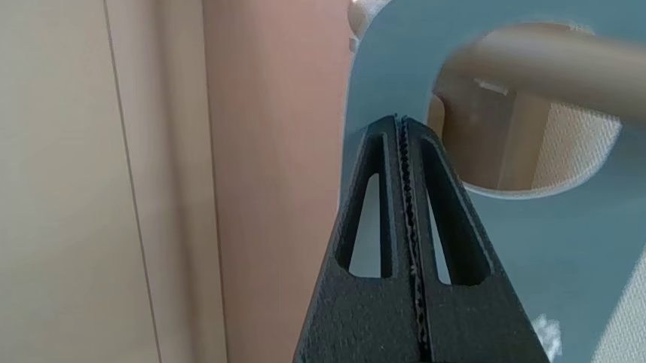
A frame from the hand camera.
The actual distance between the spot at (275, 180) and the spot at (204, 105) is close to 5.9 inches.
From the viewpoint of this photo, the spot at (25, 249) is 19.7 inches away.
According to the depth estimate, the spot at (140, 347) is 24.8 inches from the camera.
